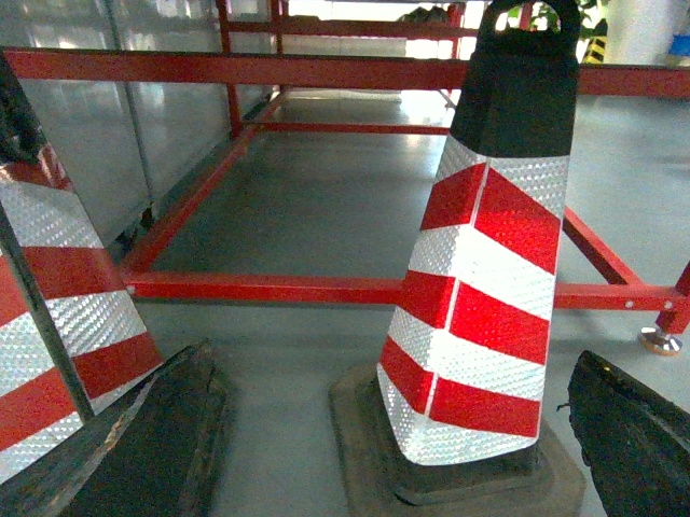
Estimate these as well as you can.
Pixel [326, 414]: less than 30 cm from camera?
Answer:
No
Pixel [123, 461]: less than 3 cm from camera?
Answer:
No
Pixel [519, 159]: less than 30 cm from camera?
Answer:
No
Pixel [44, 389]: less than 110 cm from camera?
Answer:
Yes
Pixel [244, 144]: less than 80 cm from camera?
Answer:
No
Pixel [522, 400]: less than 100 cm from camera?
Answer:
Yes
